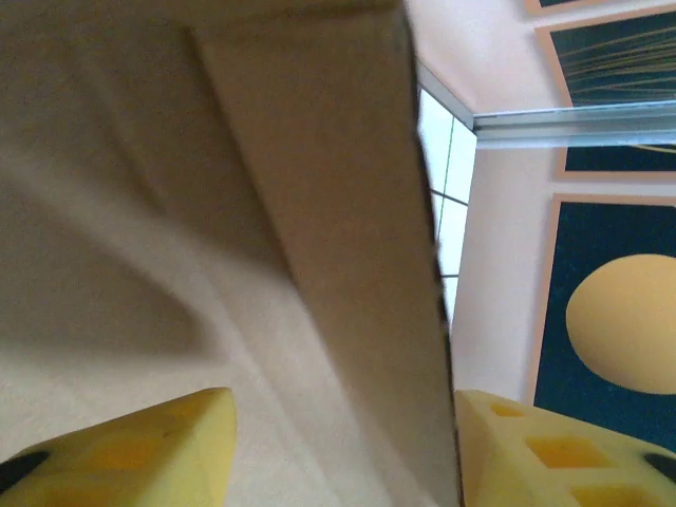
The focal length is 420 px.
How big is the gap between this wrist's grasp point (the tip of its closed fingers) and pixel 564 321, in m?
0.584

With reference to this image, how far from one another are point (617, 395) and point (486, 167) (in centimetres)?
36.2

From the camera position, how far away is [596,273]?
56.1 centimetres

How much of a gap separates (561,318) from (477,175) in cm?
24.2

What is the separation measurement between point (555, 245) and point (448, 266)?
168 millimetres

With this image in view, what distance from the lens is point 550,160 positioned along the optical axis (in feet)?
1.955

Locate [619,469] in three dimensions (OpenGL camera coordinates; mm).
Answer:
(42, -31, -61)

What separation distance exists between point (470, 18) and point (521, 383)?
48.6 cm

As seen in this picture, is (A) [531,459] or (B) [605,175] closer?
(A) [531,459]

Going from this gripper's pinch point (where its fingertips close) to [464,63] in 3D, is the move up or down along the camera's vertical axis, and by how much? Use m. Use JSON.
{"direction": "up", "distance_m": 0.243}

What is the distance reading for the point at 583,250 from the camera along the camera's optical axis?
57.1 centimetres

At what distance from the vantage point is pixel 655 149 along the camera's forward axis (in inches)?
20.79

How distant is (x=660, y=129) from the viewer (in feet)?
1.678

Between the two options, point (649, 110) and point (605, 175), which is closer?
point (649, 110)

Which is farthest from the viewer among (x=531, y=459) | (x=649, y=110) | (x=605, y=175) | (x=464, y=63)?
(x=605, y=175)

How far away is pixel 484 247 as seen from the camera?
638mm

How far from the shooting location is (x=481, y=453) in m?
0.076

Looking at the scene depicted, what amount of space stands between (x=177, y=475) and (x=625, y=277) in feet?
2.062

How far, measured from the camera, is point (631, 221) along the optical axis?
541 millimetres

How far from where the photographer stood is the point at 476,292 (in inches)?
25.20

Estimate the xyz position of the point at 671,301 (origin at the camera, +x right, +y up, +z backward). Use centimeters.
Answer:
(41.9, -5.7, -51.6)

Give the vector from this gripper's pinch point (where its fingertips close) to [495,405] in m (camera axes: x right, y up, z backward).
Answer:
(0.030, 0.005, 0.012)

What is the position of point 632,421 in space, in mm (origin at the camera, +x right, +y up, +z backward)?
(382, -214, -533)

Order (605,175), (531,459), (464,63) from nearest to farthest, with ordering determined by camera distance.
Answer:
(531,459), (464,63), (605,175)

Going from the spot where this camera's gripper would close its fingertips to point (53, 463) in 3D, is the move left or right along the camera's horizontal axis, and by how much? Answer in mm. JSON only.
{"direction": "left", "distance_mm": 44}

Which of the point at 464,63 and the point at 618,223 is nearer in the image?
the point at 464,63

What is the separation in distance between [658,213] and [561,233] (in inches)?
4.42
